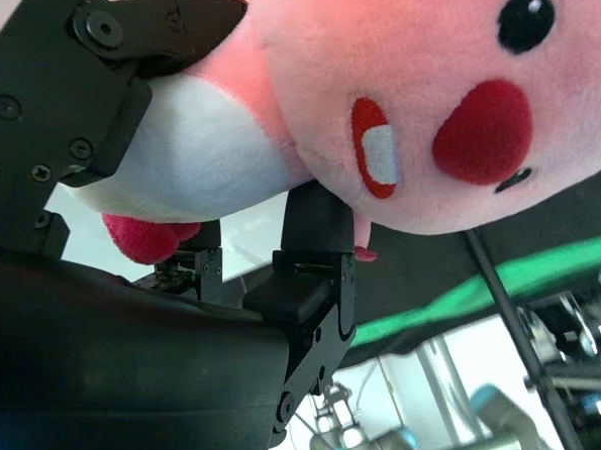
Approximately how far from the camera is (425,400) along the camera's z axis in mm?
1466

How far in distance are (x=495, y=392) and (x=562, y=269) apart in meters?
0.571

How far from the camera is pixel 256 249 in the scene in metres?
0.421

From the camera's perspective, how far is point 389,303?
723mm

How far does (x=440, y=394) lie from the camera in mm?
1450

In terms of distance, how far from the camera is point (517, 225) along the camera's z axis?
699 mm

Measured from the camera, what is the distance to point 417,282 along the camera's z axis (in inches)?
28.33

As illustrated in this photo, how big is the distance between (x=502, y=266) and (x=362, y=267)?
244 millimetres

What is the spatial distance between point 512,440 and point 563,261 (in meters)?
0.616

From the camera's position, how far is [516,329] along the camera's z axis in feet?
2.144

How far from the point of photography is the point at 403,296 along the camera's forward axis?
2.363 feet

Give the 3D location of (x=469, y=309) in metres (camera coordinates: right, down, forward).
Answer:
(0.351, 0.175, 0.825)

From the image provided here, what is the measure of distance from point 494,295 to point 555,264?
0.600 ft

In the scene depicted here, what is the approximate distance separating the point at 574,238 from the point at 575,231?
1.3 cm

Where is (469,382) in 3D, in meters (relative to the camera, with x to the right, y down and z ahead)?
(0.604, 0.566, 1.412)

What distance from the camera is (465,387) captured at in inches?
55.60

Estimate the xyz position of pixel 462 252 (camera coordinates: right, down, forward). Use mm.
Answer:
(289, 50, 714)
